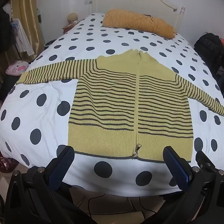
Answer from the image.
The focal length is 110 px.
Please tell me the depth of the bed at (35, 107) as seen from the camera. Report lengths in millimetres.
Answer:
Maybe 389 millimetres.
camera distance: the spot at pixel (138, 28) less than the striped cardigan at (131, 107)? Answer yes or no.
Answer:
No
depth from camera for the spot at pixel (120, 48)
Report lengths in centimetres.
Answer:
Looks like 64.2 centimetres.
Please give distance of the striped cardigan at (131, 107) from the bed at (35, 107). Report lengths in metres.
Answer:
Best guess: 0.425 metres.
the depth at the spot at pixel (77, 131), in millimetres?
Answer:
Roughly 351 millimetres from the viewpoint.
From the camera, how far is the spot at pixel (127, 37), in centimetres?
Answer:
It's roughly 76.0 centimetres from the lens.
